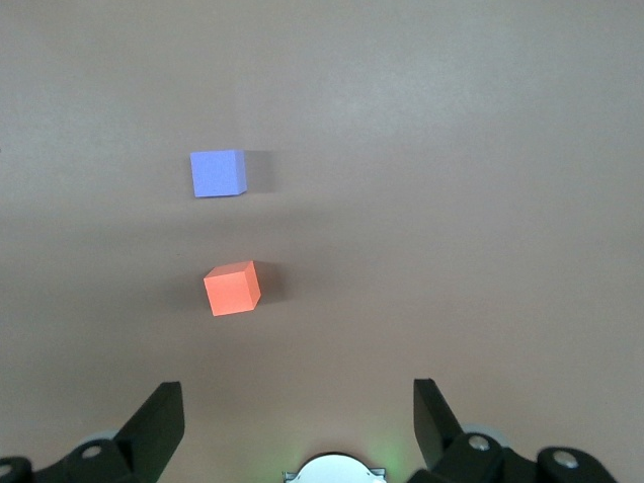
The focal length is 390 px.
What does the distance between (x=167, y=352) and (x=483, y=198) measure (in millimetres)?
582

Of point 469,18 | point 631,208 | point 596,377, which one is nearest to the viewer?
point 469,18

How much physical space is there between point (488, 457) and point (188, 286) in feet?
2.00

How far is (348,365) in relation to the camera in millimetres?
674

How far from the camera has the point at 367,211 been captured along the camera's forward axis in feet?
1.99

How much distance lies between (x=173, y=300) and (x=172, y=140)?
0.851 feet

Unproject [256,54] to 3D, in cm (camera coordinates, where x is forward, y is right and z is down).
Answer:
(55.6, -9.3, -26.6)

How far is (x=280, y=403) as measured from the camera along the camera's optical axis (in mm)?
697

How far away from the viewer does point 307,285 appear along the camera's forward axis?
64.1 cm

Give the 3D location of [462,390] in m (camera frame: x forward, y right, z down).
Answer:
(0.680, 0.246, 0.261)

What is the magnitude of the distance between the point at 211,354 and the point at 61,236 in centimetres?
31.1

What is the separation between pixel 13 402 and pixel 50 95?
55.1cm

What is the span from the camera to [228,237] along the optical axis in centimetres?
62.4

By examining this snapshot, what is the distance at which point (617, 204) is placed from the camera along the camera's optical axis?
59.1 cm

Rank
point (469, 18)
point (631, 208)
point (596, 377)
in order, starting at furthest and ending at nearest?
point (596, 377) → point (631, 208) → point (469, 18)

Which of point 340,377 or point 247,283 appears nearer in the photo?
point 247,283

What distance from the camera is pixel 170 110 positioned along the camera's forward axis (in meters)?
0.58

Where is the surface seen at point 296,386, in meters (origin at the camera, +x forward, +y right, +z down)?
(0.688, -0.045, 0.255)

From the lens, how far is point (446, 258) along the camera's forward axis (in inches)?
24.48

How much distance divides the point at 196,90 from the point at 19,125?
278 mm

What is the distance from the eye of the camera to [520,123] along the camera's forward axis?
0.57m
